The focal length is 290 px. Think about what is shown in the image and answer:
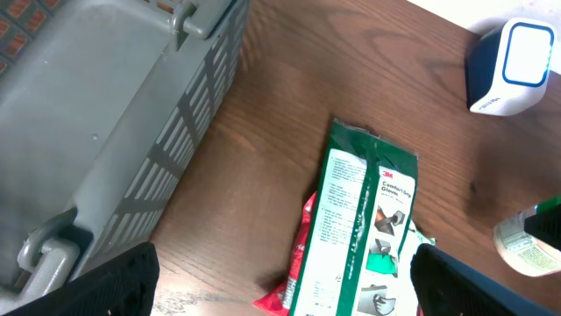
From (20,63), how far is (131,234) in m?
0.30

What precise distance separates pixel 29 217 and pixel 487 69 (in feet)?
2.11

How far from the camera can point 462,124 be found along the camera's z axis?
1.499 ft

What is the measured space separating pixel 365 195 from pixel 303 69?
0.679ft

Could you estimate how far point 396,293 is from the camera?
34.5 cm

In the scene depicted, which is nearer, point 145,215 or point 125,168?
point 125,168

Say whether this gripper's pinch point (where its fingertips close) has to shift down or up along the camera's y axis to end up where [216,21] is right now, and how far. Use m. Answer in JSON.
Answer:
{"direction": "up", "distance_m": 0.130}

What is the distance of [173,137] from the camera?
22.1cm

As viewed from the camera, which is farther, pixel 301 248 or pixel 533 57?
pixel 533 57

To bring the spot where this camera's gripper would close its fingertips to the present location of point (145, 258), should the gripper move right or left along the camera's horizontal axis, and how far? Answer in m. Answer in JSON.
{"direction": "left", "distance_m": 0.044}

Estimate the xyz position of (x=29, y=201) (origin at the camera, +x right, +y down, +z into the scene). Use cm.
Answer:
(-30.2, 5.1, 33.6)

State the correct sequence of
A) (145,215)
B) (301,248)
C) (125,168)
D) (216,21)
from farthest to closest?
(301,248) > (145,215) > (216,21) > (125,168)

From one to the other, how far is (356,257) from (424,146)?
21.4 cm

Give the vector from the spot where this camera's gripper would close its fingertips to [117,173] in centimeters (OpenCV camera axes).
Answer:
(-10.0, -2.5, 7.8)

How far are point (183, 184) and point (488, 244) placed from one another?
1.482 ft

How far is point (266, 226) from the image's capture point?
37.7 centimetres

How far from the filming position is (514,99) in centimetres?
41.9

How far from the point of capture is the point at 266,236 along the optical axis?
374mm

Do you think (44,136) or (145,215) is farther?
(44,136)

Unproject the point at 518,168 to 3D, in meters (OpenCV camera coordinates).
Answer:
(0.384, 0.017, 0.457)

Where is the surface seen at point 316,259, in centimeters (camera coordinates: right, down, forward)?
(4.0, 11.6, 32.7)

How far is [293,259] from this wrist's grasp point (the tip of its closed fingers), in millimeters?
264

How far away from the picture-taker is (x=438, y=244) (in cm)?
41.0

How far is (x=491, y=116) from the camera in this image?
0.47m

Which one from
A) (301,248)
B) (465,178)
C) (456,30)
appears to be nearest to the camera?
(301,248)

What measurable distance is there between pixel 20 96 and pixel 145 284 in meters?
0.41

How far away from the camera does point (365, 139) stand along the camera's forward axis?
391 millimetres
